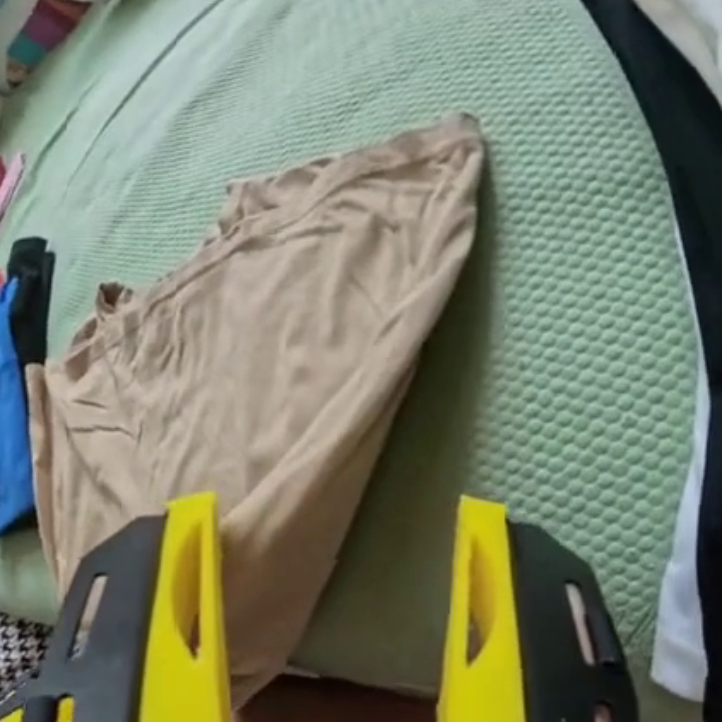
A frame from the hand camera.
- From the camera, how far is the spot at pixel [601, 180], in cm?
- About 20.0 centimetres.
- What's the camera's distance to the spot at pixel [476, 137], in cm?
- About 23.5 centimetres.
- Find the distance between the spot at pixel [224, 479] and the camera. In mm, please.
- About 286 millimetres.
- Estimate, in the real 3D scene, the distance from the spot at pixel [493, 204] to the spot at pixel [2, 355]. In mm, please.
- About 556 millimetres.
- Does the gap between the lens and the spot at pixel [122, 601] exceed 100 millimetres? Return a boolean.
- False
